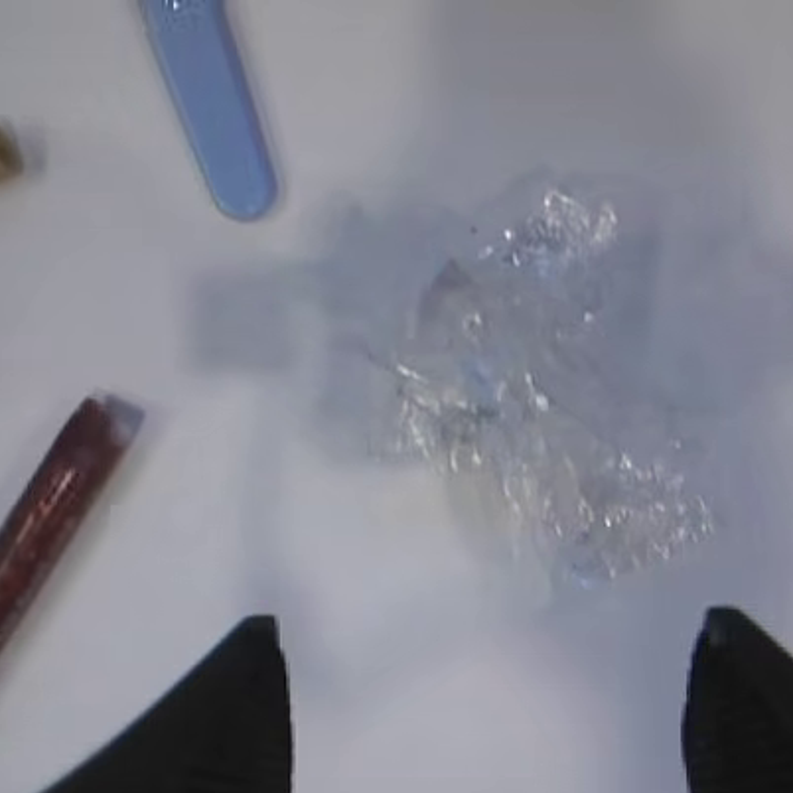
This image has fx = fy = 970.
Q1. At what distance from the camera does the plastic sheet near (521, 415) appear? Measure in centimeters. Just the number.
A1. 23.4

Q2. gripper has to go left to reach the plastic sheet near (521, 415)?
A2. No

